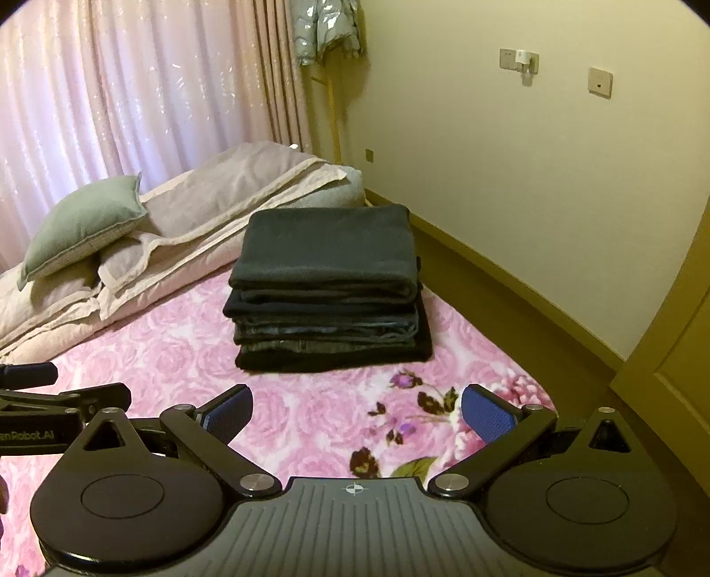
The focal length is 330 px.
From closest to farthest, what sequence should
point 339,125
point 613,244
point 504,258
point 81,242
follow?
point 81,242
point 613,244
point 504,258
point 339,125

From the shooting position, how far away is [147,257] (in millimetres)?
733

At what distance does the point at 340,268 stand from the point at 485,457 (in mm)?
462

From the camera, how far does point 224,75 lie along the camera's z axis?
1.504 meters

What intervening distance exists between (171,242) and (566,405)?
145.5 centimetres

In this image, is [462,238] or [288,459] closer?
[288,459]

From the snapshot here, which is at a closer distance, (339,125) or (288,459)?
(288,459)

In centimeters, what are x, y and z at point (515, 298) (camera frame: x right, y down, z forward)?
(82.3, -5.2, 156.1)

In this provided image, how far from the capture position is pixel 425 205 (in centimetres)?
193.1

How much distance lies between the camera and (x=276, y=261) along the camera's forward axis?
1.760 ft

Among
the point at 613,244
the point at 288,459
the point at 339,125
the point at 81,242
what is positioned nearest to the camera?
the point at 288,459

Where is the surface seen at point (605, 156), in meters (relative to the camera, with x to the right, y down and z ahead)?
(0.907, -0.545, 0.862)

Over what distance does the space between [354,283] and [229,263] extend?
48.1 cm

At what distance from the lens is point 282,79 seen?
1.689 metres

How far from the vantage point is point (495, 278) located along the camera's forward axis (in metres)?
1.664

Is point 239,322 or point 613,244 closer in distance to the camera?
point 239,322

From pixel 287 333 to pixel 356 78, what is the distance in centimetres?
200.6

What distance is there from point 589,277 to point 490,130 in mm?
767

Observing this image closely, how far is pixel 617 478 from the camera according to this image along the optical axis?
4.7 cm

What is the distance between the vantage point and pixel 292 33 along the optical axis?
57.50 inches

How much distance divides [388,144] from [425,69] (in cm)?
62.1

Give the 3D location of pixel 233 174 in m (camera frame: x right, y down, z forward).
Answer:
(-0.335, -0.383, 0.877)

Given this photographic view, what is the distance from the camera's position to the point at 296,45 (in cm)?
148.4
